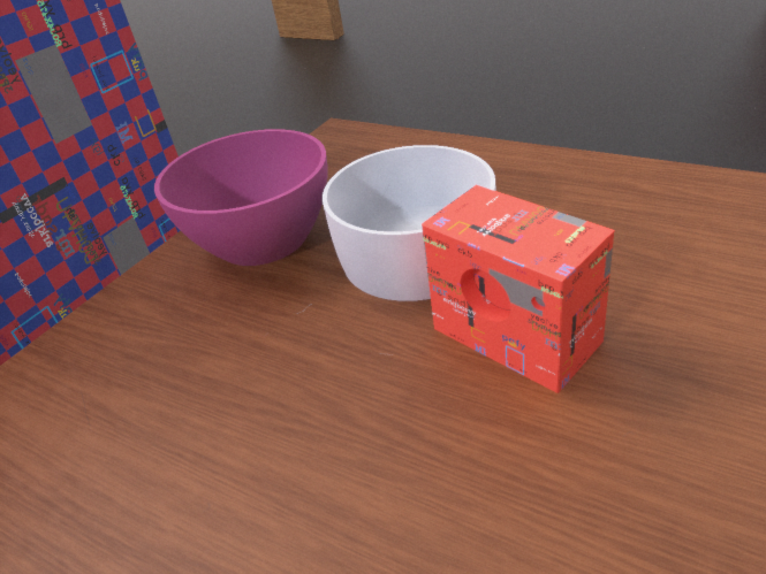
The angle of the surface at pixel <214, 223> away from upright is 8°.
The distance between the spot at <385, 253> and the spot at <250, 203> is 15.7cm.
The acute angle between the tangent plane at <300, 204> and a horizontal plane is 79°.
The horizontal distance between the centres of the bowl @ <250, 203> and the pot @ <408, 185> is 11.1cm.
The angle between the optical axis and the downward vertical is 52°.
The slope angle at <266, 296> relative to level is 0°.
